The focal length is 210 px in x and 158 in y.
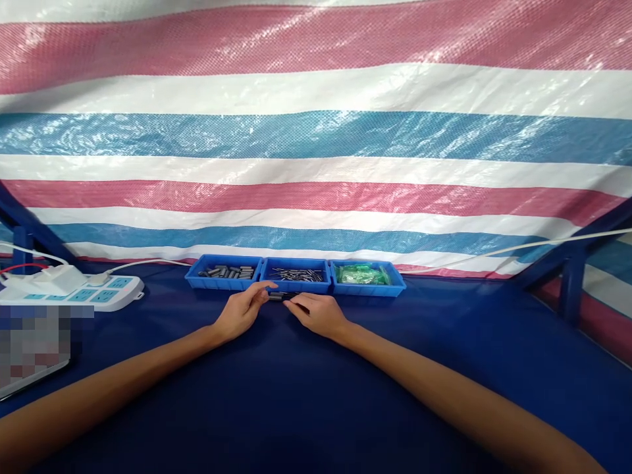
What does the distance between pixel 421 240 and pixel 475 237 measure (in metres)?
0.131

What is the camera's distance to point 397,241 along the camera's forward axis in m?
0.475

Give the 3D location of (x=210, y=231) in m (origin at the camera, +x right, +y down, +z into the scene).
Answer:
(-0.231, -0.015, 0.426)

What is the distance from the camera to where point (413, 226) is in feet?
1.469

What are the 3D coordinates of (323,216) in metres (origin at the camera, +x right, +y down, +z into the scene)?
(0.014, -0.054, 0.418)

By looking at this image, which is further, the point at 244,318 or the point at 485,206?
the point at 485,206

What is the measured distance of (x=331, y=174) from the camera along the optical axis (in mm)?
354

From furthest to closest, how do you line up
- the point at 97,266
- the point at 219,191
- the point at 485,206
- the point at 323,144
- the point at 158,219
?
the point at 97,266
the point at 485,206
the point at 158,219
the point at 219,191
the point at 323,144

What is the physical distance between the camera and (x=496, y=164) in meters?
0.364

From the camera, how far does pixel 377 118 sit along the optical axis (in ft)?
0.953

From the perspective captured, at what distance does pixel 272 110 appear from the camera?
28.2cm

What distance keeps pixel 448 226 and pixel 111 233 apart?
741 mm

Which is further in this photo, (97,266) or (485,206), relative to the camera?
(97,266)

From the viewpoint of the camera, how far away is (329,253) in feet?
1.585

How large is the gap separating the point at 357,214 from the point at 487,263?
38.0cm

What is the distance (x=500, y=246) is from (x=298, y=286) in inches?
18.28

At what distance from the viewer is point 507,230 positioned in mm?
481

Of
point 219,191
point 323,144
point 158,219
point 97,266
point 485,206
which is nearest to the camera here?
point 323,144

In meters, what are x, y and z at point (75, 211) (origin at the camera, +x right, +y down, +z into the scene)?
(-0.503, -0.071, 0.378)

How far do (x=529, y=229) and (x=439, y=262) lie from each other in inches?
7.22

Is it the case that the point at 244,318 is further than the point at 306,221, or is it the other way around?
the point at 306,221

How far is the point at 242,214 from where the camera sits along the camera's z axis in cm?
40.0

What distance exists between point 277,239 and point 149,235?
27.7cm
